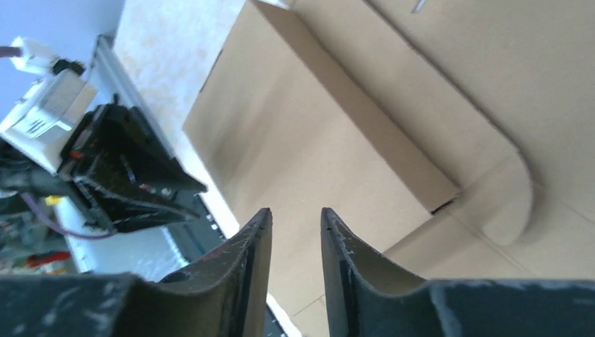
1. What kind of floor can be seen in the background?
A pale, speckled floor
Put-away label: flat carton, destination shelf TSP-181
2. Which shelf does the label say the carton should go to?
Shelf TSP-181
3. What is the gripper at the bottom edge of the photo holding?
Nothing that can be seen
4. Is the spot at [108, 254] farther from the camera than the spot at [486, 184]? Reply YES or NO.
YES.
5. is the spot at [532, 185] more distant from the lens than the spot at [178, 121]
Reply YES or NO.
NO.
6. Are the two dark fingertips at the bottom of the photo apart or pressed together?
The two fingertips are apart, with a gap between them.
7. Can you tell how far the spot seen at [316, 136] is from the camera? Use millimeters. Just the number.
275
